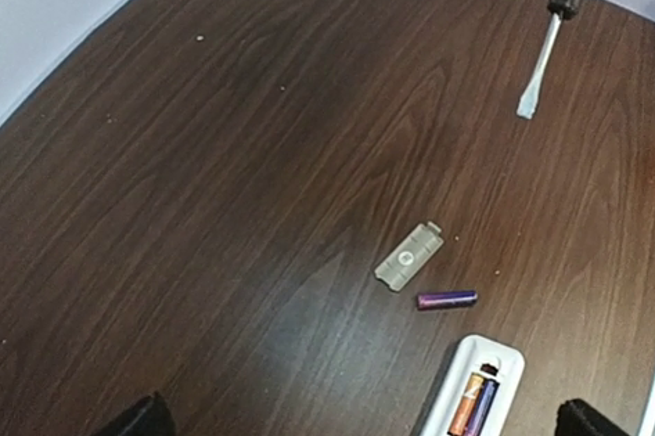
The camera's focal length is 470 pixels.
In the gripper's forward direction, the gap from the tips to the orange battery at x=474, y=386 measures 14.3 cm.
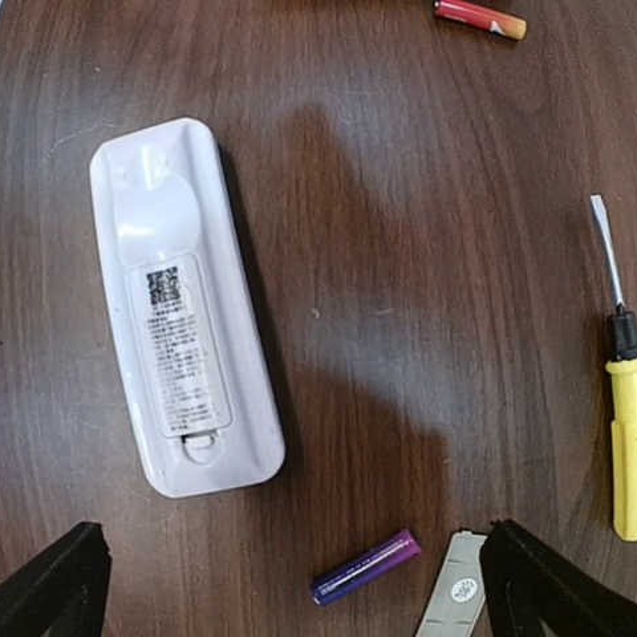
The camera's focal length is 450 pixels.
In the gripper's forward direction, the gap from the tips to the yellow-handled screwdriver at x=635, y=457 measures 4.2 cm.
